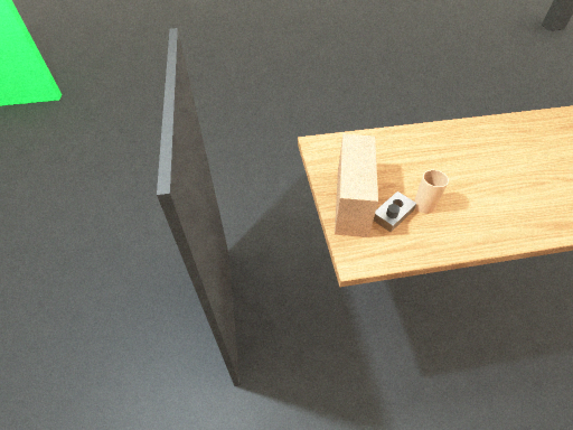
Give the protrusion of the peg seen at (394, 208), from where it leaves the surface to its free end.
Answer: about 2.3 centimetres
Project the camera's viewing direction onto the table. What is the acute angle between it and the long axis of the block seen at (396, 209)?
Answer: about 46°
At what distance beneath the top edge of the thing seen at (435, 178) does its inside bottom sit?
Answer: about 10.4 centimetres
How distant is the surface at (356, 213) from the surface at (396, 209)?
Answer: about 13.2 centimetres
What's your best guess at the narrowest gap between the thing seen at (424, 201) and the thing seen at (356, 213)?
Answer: about 12.7 centimetres
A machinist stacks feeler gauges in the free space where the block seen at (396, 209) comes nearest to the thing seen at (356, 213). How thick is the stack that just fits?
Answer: about 0.9 centimetres
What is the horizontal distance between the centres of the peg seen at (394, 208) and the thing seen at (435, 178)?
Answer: about 12.1 centimetres
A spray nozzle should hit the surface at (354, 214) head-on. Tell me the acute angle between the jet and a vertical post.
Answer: about 90°
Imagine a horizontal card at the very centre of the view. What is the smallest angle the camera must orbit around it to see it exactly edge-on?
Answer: about 50°
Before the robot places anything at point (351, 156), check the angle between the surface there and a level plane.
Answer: about 0°
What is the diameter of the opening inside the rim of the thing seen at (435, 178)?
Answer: about 6.1 centimetres
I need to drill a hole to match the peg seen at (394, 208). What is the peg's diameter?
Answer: about 3.2 centimetres
